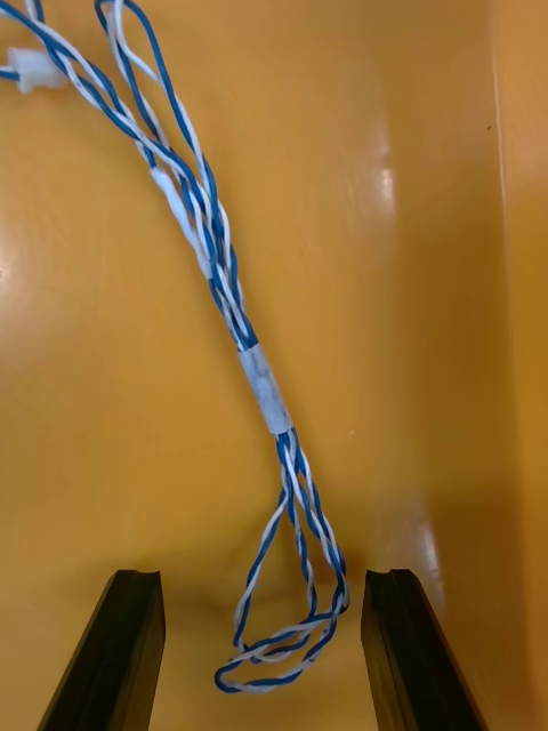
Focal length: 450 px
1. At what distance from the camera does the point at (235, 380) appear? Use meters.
0.099 m
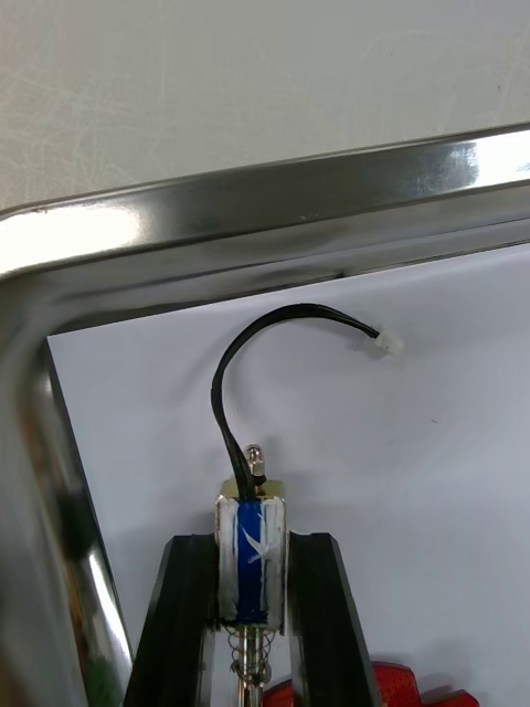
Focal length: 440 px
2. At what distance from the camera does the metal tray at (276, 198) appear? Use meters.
0.080 m
